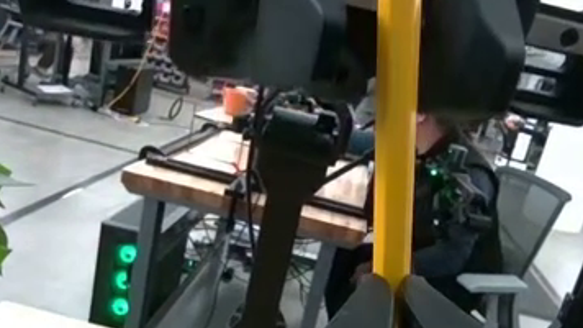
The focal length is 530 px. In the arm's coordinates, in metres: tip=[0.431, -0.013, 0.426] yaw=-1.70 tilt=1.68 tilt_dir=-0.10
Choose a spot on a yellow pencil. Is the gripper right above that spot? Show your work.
Yellow pencil: at (397, 92)
Going straight down, the gripper lands: below the image
Gap right in the image ≈ -0.013 m
Gap up in the image ≈ -0.005 m, after correcting for the viewing angle (in raw pixels, the point is above the landing spot)
Image right, in the arm's axes = (cos(yaw), sin(yaw)) = (cos(-1.70), sin(-1.70)) = (-0.129, -0.992)
Image up, in the arm's axes = (-sin(yaw), cos(yaw)) = (0.992, -0.129)
Move = gap right × image right + gap up × image up = -0.013 × (-0.129, -0.992) + (-0.005) × (0.992, -0.129) = (-0.003, 0.014) m
Goal = tip + move = (0.431, -0.013) + (-0.003, 0.014) = (0.428, 0.001) m
Length of the move = √((-0.003)² + 0.014²) = 0.014 m
Lined up (within 0.02 m)? 0.014 < 0.02, so yes
